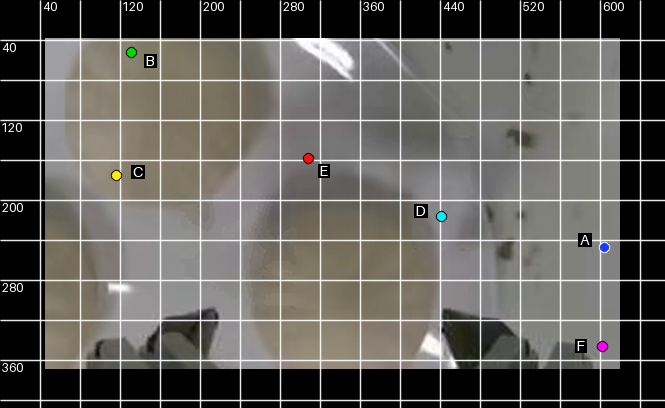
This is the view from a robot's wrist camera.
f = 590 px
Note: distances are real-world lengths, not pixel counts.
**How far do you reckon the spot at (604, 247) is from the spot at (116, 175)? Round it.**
23 cm

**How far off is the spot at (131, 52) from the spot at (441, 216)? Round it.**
15 cm

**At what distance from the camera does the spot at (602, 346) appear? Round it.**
29 cm

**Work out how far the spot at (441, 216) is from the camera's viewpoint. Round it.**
27 cm

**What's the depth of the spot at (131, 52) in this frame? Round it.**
24 cm

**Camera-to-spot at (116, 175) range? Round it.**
25 cm

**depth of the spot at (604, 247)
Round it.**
29 cm

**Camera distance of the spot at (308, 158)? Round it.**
26 cm

